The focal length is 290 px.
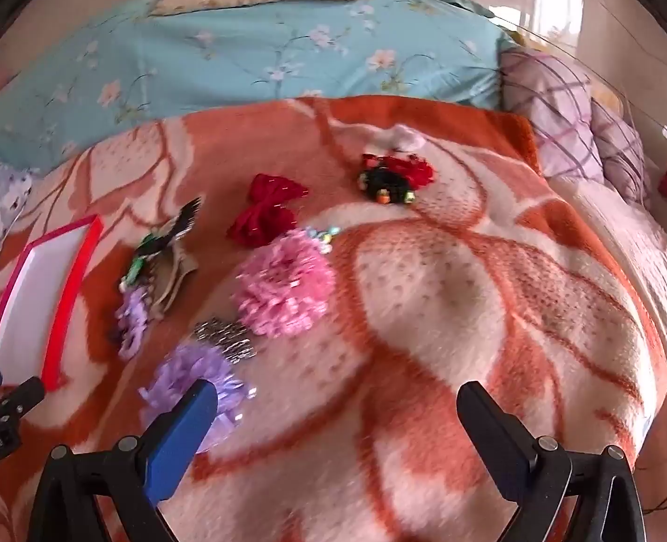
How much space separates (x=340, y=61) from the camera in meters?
0.491

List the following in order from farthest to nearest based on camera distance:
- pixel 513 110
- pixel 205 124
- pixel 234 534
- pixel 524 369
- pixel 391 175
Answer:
pixel 513 110, pixel 205 124, pixel 391 175, pixel 524 369, pixel 234 534

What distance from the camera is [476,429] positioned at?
82 millimetres

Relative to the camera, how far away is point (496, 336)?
20.4 cm

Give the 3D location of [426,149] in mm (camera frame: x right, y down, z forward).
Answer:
(151, -204, 434)

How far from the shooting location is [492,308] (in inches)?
8.88

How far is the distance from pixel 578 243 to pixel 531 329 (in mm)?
211

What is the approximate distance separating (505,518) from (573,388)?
0.126 metres

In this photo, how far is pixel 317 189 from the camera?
36.1 cm

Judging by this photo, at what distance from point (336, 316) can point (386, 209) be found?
16.1 centimetres

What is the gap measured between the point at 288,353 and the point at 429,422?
0.116 metres

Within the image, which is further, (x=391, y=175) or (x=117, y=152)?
(x=117, y=152)

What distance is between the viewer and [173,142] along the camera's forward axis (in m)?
0.454

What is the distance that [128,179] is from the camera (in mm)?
426

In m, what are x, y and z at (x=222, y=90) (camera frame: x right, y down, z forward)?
(-0.221, -0.373, 0.473)

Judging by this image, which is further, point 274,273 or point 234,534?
point 274,273

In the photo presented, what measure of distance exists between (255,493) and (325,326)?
14.0cm

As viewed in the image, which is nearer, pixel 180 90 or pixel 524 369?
pixel 524 369

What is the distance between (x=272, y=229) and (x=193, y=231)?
0.131 meters

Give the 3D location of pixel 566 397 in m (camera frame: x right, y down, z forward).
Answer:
(0.195, 0.098, 0.164)

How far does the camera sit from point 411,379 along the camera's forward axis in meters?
0.183

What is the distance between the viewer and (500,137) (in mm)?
509

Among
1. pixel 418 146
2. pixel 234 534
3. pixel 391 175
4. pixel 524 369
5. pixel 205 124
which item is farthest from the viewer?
pixel 205 124
